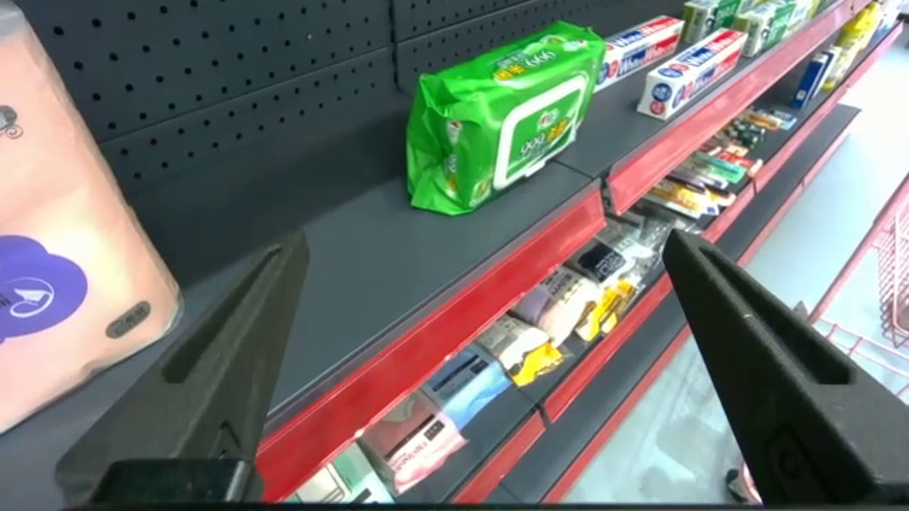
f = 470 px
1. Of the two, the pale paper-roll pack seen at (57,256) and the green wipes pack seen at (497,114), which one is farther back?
green wipes pack
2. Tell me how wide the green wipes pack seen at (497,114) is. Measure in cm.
10.8
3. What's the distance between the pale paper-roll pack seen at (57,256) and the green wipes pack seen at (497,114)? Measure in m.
0.284
